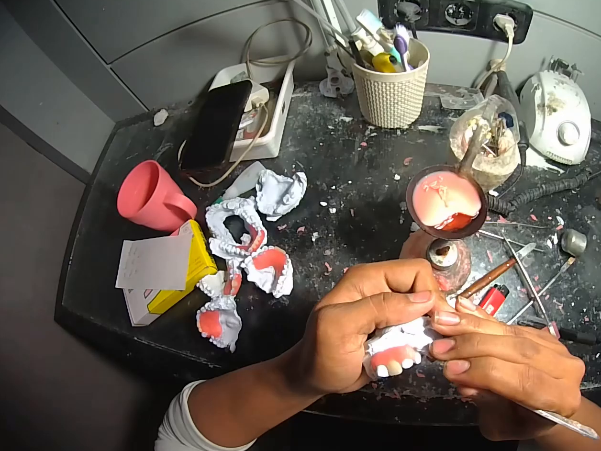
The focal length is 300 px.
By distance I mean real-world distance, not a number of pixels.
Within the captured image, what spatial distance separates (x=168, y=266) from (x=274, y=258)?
15.1 cm

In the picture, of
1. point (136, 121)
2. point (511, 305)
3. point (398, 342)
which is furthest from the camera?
point (136, 121)

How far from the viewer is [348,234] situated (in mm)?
350

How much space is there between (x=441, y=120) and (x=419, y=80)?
0.10 m

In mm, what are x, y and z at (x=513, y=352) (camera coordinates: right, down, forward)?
(113, 66, 116)

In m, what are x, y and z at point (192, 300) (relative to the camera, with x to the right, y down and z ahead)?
(-0.148, 0.097, 0.372)

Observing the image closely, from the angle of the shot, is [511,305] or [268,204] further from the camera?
[268,204]

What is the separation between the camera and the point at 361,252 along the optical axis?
33.7 centimetres

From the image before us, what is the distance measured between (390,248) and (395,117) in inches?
6.95

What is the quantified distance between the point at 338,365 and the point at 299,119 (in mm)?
375

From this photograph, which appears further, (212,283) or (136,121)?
(136,121)

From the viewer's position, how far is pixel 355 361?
6.37 inches

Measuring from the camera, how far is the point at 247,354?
13.81 inches

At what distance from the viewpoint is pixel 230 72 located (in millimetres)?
460

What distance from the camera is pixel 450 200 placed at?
0.759 feet

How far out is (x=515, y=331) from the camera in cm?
13.4

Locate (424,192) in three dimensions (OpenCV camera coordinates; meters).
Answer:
(0.107, -0.031, 0.239)

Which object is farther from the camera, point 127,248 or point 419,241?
point 127,248

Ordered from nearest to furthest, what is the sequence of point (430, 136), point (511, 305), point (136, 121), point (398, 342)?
point (398, 342)
point (511, 305)
point (430, 136)
point (136, 121)

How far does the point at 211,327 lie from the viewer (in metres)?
0.33

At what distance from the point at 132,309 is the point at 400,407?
37.3cm

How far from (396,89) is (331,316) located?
0.909ft

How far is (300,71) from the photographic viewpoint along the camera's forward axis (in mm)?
459
